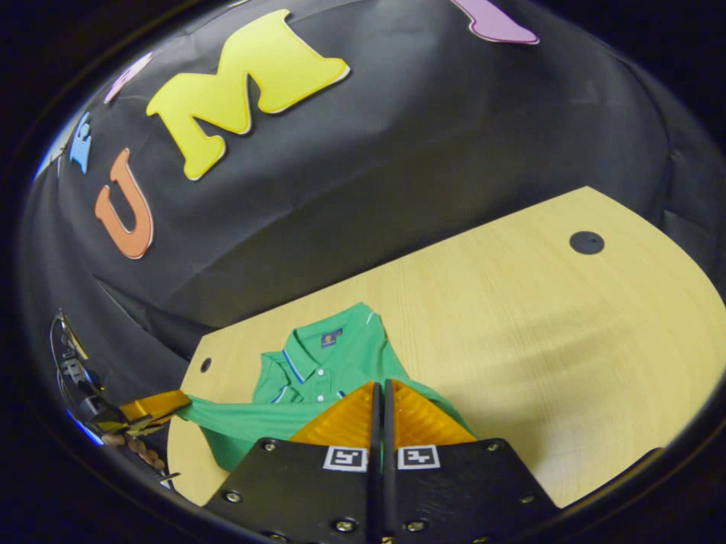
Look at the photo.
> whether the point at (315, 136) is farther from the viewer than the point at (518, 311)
Yes.
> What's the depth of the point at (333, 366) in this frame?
314 mm.
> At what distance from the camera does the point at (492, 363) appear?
213 mm.
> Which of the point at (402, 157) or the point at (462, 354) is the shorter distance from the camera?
The point at (462, 354).
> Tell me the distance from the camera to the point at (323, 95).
267 mm.
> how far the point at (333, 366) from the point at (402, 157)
353 mm.
